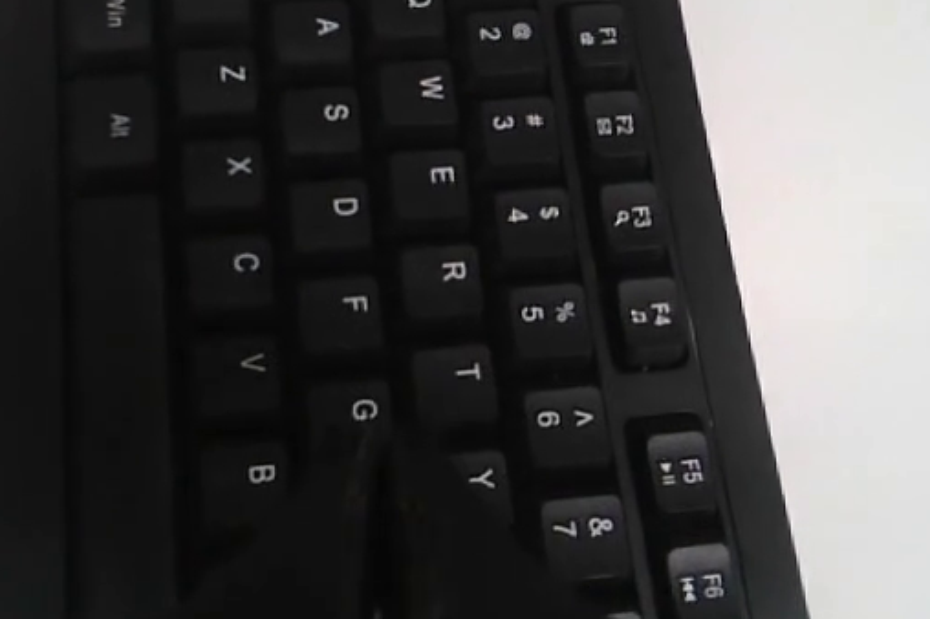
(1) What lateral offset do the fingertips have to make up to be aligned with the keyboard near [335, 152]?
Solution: 0.7 cm to the left
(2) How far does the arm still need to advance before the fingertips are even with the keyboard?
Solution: 6.6 cm
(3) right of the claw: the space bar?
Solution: Nope
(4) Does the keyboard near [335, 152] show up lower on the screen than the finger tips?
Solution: Nope
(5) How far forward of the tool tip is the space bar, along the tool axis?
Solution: 3.8 cm
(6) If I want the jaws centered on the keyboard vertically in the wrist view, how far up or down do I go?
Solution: 3.7 cm up
